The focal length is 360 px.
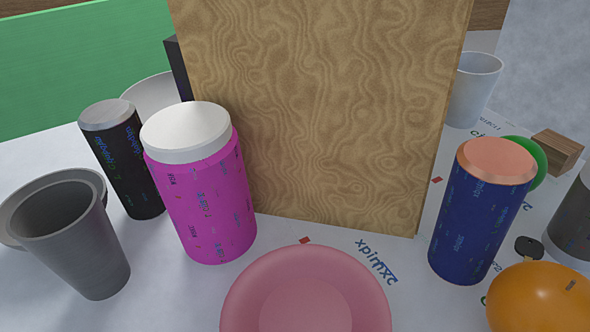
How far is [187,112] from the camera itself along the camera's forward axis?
0.30 metres

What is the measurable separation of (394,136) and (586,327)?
17.6 cm

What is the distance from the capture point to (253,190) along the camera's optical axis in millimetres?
386

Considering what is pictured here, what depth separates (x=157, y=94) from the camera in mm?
607

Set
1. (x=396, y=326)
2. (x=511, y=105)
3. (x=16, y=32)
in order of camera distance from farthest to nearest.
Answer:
1. (x=511, y=105)
2. (x=16, y=32)
3. (x=396, y=326)

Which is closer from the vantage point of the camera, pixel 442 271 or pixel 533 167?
pixel 533 167

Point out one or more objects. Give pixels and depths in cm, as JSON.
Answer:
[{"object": "cup", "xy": [76, 245], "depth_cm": 28.3}, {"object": "can", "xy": [122, 155], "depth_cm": 34.9}, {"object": "key", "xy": [529, 248], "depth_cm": 34.6}]

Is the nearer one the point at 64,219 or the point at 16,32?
the point at 64,219

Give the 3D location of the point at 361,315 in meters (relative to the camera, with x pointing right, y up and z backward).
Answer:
(0.056, -0.126, -0.302)

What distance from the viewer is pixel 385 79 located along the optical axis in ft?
0.87

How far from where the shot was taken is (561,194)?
0.40 meters

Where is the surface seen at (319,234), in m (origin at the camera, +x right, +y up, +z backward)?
(0.026, -0.072, -0.381)

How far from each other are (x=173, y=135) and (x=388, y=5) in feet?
0.59

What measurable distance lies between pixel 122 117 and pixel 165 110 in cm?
5.6

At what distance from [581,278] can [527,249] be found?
3.95 inches

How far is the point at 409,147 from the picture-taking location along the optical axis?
0.30 meters

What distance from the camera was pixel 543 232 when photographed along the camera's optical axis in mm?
356

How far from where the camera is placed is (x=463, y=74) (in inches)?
17.59
